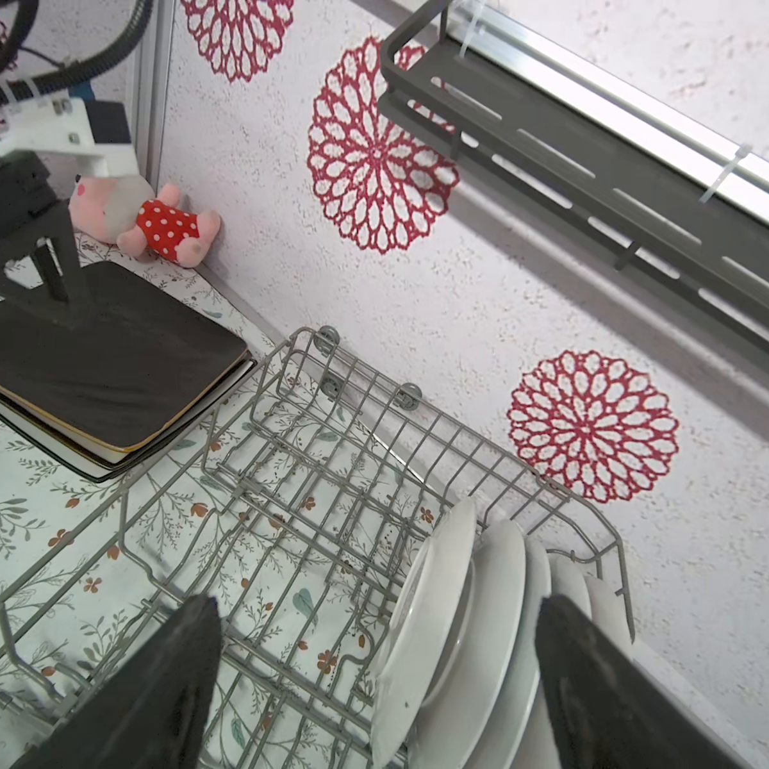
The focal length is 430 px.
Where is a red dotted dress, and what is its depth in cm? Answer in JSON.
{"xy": [168, 225], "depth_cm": 61.7}
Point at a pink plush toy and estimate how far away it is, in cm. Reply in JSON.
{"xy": [117, 212], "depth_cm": 59.4}
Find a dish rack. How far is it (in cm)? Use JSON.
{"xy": [335, 466], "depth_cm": 50.9}
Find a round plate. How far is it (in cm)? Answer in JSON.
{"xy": [455, 711], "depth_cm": 25.9}
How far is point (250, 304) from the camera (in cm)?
68.6
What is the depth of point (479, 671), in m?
0.258
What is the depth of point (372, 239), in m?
0.540
